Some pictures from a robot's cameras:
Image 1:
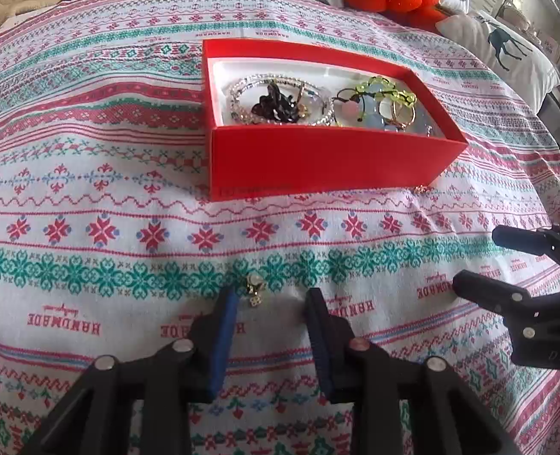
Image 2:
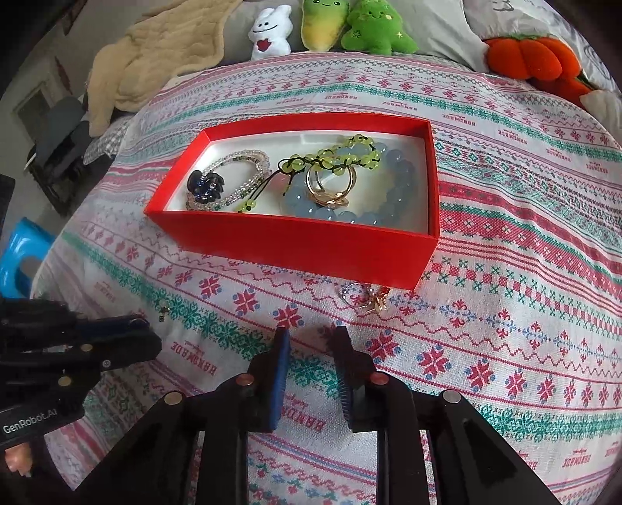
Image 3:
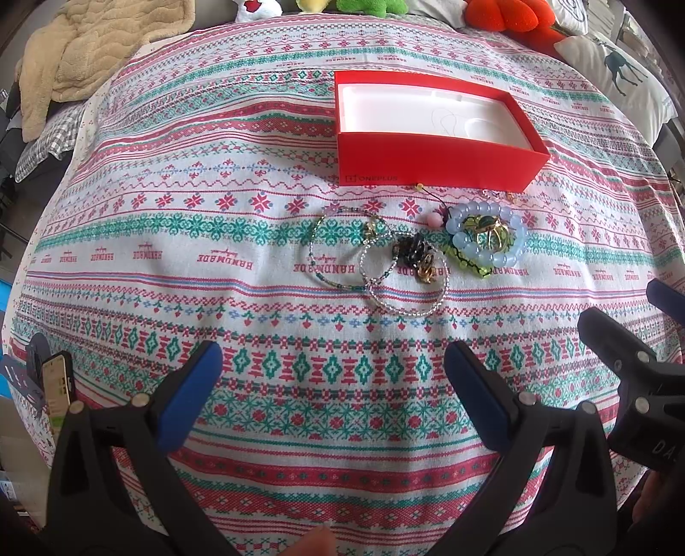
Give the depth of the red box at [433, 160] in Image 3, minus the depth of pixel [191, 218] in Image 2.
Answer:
2.0 inches
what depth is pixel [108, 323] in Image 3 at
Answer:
6.0 inches
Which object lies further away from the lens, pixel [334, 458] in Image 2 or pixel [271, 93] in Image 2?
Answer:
pixel [271, 93] in Image 2
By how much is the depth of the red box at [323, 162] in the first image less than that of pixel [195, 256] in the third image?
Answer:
1.3 inches
